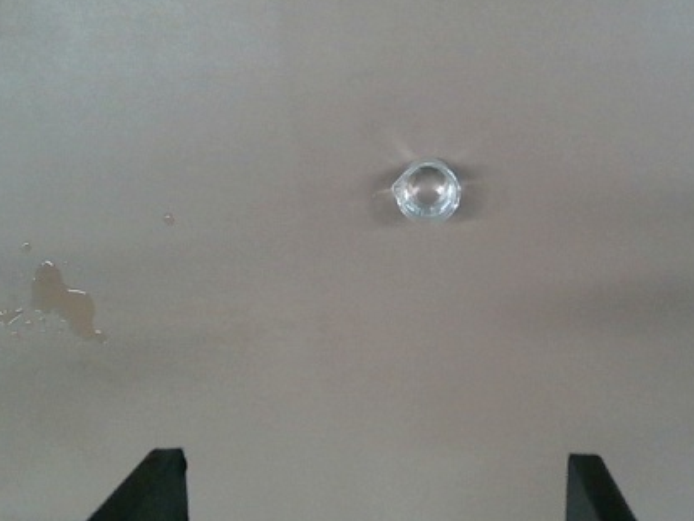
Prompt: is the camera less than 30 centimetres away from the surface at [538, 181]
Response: Nope

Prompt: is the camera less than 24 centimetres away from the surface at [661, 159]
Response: Nope

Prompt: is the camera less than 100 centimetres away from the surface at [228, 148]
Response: Yep

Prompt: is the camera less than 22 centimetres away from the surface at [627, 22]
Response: Nope

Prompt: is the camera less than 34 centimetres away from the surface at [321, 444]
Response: Nope

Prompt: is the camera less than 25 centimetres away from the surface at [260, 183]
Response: Nope

